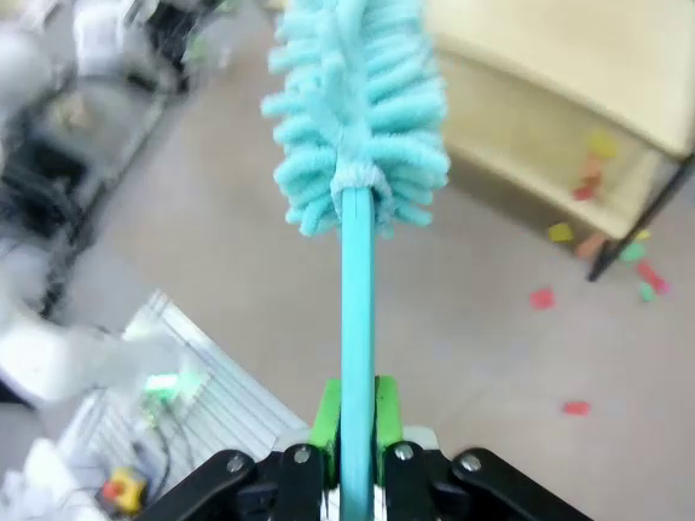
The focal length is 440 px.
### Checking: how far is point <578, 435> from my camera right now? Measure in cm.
48.8 cm.

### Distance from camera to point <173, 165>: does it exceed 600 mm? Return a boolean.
True

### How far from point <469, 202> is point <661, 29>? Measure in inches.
15.2 in.

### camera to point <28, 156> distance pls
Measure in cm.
200.0 cm.

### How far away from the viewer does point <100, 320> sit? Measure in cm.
179.7 cm.

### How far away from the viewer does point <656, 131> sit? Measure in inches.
9.4 in.

